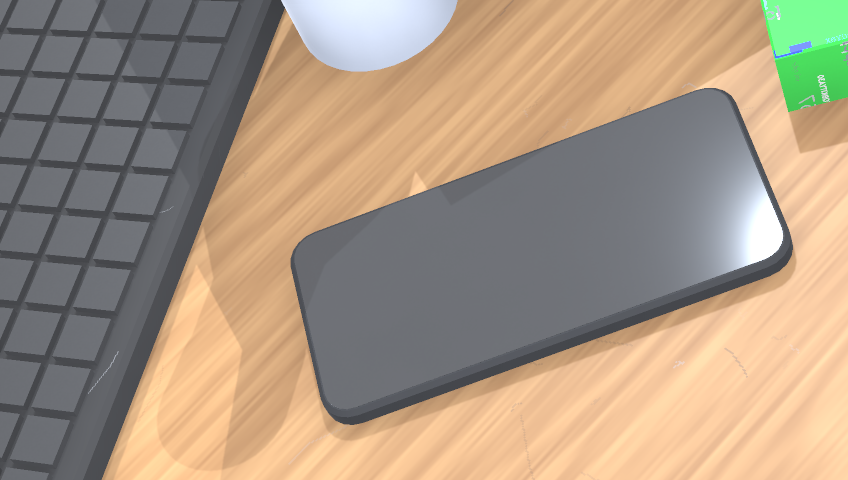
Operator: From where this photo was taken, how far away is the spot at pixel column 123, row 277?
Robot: 70.7 cm.
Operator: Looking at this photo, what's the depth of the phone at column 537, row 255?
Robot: 67.3 cm.
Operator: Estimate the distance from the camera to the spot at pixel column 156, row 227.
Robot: 71.9 cm.
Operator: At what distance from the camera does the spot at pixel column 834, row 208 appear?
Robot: 66.0 cm.
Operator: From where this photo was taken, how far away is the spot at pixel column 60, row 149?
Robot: 74.8 cm.
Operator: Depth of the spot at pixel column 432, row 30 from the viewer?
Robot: 74.4 cm.
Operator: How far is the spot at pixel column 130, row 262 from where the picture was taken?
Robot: 71.0 cm.
